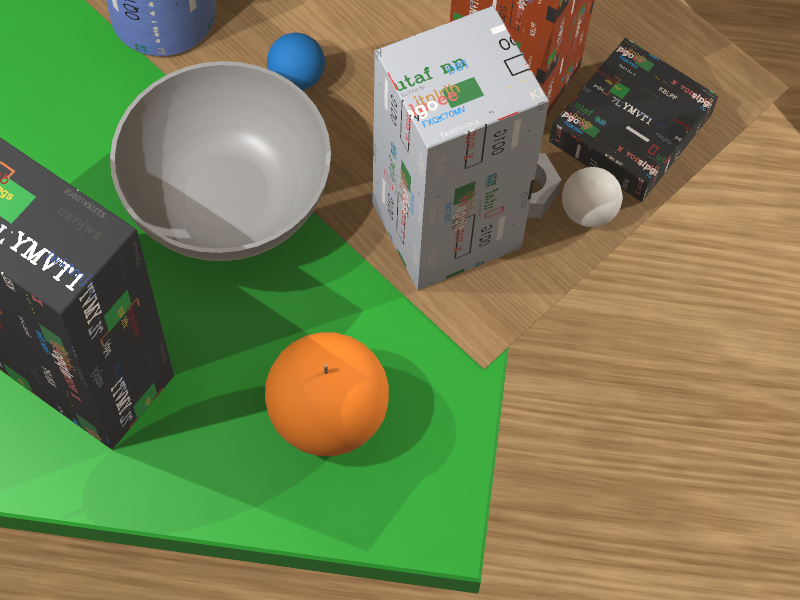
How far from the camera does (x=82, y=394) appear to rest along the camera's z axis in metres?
1.005

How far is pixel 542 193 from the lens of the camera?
113.6 cm

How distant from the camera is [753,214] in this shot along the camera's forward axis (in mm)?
2030

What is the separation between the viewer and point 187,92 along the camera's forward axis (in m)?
1.146

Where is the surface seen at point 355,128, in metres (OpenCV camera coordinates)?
(-0.031, -0.118, 1.178)

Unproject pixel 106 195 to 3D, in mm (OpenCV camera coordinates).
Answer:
(-197, -70, 1153)

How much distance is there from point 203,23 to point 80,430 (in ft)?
0.985

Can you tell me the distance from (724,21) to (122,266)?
4.527 ft

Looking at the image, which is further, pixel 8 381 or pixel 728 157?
pixel 728 157

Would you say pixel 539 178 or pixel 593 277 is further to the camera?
pixel 593 277

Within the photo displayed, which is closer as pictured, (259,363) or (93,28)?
(259,363)

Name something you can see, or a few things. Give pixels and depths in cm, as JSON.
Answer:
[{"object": "box", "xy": [455, 145], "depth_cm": 97.0}, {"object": "ball", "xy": [592, 197], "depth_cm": 111.6}]

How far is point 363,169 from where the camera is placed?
1164 mm

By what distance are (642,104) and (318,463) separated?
0.329m

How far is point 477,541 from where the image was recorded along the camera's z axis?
3.465ft

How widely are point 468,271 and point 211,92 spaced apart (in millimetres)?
210

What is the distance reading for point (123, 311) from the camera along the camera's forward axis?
962mm

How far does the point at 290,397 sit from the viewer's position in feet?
3.367
